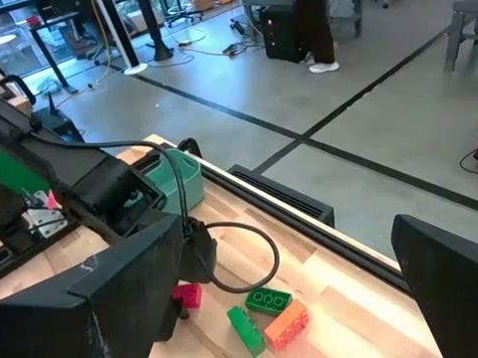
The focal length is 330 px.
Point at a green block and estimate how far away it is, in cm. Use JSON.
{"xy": [269, 301], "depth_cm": 47.1}
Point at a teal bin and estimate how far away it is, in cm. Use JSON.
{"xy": [160, 175], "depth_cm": 74.4}
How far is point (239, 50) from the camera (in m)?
3.935
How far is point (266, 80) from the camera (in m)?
3.161
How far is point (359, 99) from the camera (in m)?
2.560
